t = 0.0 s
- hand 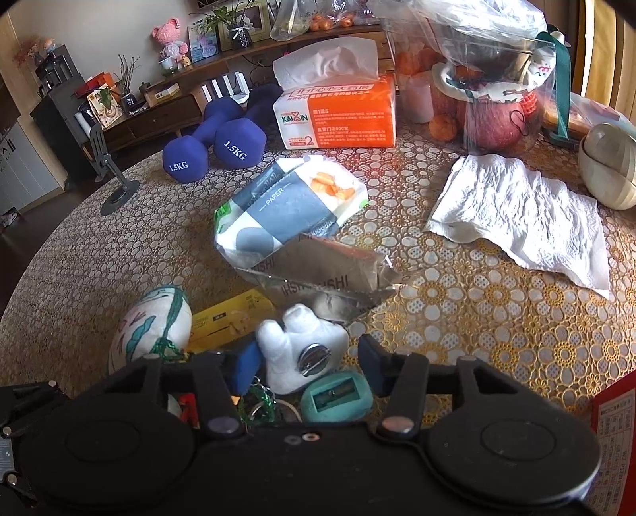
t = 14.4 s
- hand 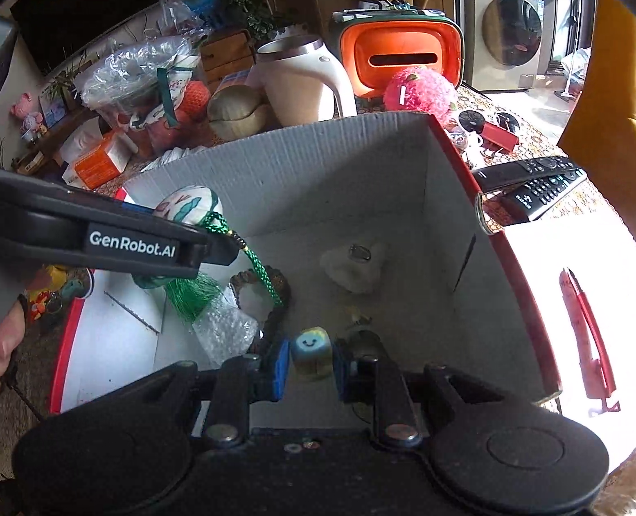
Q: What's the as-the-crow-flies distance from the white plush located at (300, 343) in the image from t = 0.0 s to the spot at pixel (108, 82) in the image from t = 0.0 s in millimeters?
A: The white plush located at (300, 343) in the image from t = 0.0 s and the spot at pixel (108, 82) in the image from t = 0.0 s are 2462mm apart.
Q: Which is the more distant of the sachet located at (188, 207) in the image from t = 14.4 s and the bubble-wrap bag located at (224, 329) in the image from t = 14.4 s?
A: As for the sachet located at (188, 207) in the image from t = 14.4 s and the bubble-wrap bag located at (224, 329) in the image from t = 14.4 s, the farther away is the bubble-wrap bag.
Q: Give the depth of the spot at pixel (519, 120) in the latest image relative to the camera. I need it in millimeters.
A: The depth of the spot at pixel (519, 120) in the latest image is 361mm.
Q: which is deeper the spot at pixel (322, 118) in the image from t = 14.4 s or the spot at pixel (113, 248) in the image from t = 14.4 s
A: Seen from the camera, of the spot at pixel (322, 118) in the image from t = 14.4 s and the spot at pixel (113, 248) in the image from t = 14.4 s the further one is the spot at pixel (322, 118) in the image from t = 14.4 s.
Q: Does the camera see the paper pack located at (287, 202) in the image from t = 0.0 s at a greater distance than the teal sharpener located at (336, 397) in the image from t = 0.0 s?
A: yes
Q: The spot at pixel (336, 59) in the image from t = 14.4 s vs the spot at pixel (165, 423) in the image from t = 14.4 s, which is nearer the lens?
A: Of the spot at pixel (336, 59) in the image from t = 14.4 s and the spot at pixel (165, 423) in the image from t = 14.4 s, the one in front from the camera's view is the spot at pixel (165, 423) in the image from t = 14.4 s.
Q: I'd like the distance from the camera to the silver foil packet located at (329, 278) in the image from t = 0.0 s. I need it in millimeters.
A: Relative to the camera, the silver foil packet located at (329, 278) in the image from t = 0.0 s sits at a depth of 147mm.
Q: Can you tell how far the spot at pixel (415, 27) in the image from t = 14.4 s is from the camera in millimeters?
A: The range from the camera to the spot at pixel (415, 27) in the image from t = 14.4 s is 316mm.
